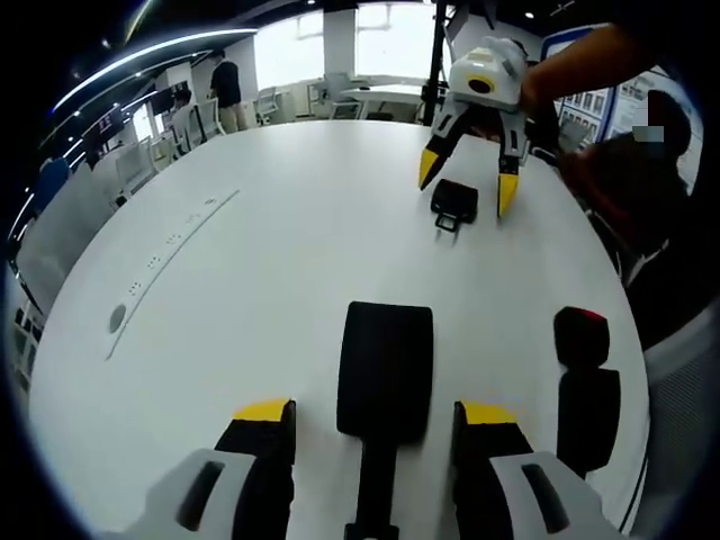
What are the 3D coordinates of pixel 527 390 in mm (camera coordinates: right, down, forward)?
(108, 71, 127)

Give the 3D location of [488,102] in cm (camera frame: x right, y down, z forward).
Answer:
(12.7, -19.8, 17.4)

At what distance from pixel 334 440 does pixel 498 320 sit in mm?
143

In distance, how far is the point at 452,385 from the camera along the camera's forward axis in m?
0.135

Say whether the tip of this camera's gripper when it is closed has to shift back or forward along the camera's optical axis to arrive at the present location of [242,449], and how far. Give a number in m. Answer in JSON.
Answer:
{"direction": "back", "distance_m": 0.056}

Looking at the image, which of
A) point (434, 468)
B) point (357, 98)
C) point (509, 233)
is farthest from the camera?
point (357, 98)

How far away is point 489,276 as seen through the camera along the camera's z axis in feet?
0.624

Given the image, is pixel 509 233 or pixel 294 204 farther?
pixel 294 204

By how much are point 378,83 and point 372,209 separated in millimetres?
3632

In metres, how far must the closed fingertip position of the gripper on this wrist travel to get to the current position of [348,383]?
0.019

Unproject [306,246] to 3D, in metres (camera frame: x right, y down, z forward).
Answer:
(-0.059, -0.038, 0.213)

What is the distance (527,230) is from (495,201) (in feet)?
0.199

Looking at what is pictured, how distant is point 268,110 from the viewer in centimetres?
292.1

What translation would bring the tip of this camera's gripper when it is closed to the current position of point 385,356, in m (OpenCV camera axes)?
(0.004, -0.024, 0.002)

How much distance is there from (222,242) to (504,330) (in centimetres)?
28.6

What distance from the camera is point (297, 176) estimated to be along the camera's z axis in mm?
311

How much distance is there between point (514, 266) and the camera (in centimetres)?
19.8

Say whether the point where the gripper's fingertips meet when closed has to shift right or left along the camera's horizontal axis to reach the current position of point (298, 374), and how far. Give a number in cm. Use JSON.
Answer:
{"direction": "left", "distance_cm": 4.9}

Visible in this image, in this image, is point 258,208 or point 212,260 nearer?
point 212,260

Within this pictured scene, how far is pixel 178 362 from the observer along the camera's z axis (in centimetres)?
13.8

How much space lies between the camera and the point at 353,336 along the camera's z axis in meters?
0.124

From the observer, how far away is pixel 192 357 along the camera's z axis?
14.3 cm

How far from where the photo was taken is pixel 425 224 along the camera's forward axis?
233 millimetres

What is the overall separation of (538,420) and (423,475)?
3.40 inches

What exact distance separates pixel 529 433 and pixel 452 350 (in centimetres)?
8.4

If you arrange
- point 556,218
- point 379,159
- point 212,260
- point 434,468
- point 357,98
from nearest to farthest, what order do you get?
1. point 434,468
2. point 212,260
3. point 556,218
4. point 379,159
5. point 357,98
